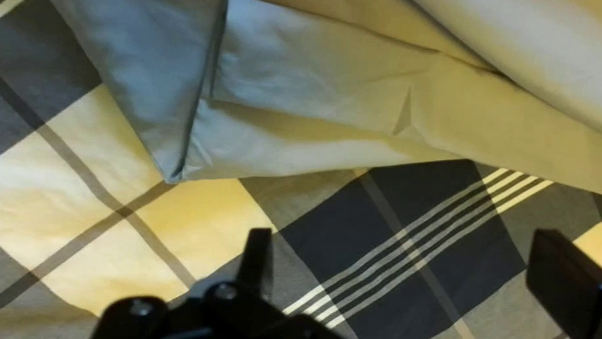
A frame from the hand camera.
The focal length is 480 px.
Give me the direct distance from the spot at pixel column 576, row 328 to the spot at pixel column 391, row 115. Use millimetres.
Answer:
225 millimetres.
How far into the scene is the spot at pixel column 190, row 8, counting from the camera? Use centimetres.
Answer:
29.9 centimetres.
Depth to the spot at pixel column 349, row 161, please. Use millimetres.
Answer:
341 millimetres.
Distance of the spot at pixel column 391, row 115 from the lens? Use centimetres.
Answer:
33.8 centimetres.
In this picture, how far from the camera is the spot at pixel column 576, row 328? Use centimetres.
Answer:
12.9 centimetres.
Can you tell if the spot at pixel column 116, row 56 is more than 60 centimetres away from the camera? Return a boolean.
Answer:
False
